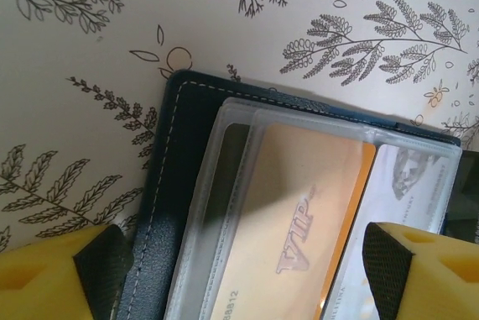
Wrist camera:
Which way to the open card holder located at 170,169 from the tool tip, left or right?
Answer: Left
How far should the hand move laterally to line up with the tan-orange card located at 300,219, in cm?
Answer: 2.2 cm to the right
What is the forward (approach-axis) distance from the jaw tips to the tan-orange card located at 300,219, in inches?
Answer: 0.8 in
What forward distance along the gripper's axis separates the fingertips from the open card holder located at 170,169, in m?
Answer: 0.010 m
